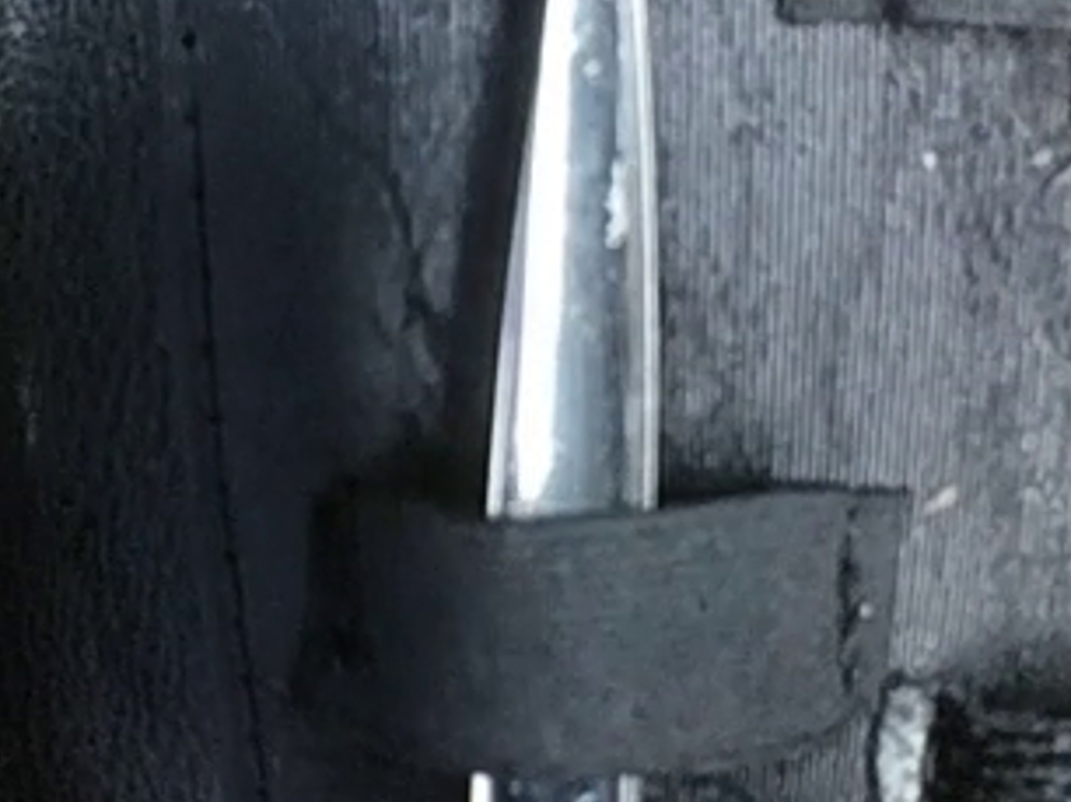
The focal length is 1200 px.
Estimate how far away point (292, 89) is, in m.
0.077
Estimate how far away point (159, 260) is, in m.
0.081
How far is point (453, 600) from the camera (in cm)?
7.6
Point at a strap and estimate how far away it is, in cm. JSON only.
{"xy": [680, 639], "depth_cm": 7.6}
